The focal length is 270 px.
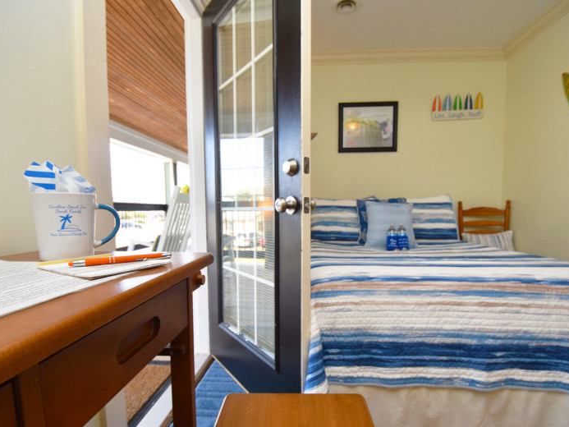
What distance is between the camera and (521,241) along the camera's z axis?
2.32 metres

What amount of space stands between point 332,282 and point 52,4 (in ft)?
4.00

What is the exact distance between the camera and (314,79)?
8.67 feet

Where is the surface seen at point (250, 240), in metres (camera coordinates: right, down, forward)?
(-0.16, 0.13, 1.33)

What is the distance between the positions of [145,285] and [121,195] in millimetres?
5758

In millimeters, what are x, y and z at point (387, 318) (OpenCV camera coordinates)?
(423, 428, 1082)

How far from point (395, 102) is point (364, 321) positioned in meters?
2.25

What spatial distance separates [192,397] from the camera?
2.00 feet

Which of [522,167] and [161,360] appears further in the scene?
[522,167]

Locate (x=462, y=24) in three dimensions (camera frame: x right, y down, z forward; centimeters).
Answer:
(147, -156, 215)

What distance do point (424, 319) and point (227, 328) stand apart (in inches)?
38.5

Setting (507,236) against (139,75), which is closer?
(507,236)

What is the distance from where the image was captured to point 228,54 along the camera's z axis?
4.63 ft

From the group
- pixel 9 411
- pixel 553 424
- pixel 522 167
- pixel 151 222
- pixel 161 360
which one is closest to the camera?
pixel 9 411

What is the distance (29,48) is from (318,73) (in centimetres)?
239

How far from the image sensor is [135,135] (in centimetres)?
481

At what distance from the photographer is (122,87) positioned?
3.02m

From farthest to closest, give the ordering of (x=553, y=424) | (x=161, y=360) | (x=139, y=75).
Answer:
(x=139, y=75) → (x=161, y=360) → (x=553, y=424)

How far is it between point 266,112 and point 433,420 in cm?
147

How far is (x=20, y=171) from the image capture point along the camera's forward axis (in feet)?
2.16

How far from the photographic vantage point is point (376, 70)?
8.47 feet

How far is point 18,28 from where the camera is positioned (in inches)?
26.1

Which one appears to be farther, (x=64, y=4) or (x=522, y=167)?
(x=522, y=167)
